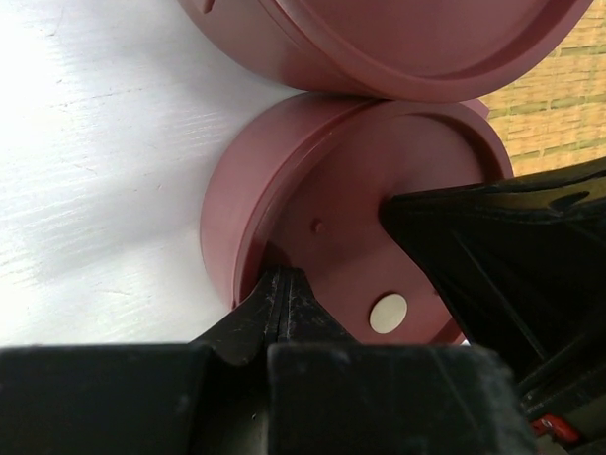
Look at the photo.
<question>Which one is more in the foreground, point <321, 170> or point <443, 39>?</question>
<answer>Point <443, 39></answer>
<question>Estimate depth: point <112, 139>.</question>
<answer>0.164 metres</answer>
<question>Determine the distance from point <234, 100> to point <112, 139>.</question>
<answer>0.057 metres</answer>
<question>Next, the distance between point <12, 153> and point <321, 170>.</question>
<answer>0.122 metres</answer>
